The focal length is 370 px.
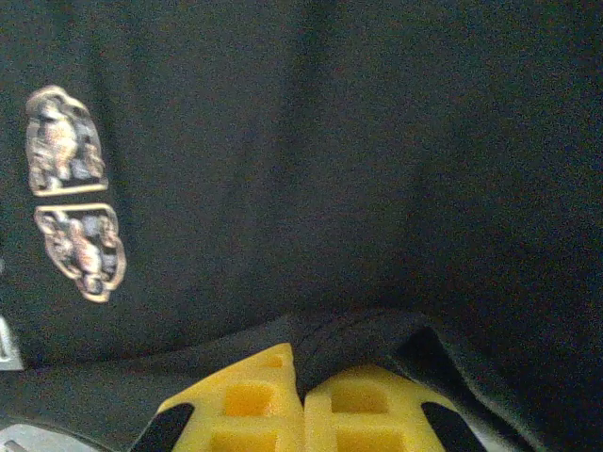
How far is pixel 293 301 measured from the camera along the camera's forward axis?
159mm

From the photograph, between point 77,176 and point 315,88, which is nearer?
point 315,88

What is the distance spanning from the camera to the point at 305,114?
137 millimetres

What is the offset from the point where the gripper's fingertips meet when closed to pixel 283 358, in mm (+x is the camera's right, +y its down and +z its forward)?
(-5, -5, -12)

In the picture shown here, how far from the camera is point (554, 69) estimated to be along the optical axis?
90 millimetres

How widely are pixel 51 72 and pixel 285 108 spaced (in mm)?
217

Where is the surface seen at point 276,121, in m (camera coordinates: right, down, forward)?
(-0.011, -0.040, 0.146)

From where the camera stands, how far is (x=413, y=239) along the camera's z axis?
0.12m

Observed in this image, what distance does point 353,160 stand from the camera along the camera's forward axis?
0.423 feet

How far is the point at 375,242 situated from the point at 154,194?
0.14m

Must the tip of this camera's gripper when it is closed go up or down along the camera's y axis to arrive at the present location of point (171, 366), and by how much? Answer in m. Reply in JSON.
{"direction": "down", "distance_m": 0.048}

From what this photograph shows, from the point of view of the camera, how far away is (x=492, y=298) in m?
0.11

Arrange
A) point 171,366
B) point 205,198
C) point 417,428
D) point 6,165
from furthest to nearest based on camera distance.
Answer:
1. point 6,165
2. point 171,366
3. point 205,198
4. point 417,428

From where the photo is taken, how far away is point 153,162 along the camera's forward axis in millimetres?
204

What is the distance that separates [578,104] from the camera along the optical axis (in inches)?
3.51

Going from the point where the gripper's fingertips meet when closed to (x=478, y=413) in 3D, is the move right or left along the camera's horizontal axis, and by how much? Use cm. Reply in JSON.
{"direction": "right", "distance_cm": 5.1}

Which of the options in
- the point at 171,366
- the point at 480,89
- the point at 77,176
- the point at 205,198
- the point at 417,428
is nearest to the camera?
the point at 417,428

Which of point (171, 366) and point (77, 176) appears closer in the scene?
point (171, 366)

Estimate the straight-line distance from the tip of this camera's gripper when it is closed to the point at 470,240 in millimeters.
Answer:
60

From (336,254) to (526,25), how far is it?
9.0 cm

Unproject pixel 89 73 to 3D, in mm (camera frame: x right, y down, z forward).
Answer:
(-134, -93, 227)

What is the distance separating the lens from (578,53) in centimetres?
8.7

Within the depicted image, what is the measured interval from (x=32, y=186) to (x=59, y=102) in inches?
4.20

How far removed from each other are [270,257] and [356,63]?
8.6 cm

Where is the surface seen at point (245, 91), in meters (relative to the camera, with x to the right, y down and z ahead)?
(-0.025, -0.055, 0.153)

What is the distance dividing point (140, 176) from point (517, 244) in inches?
7.63
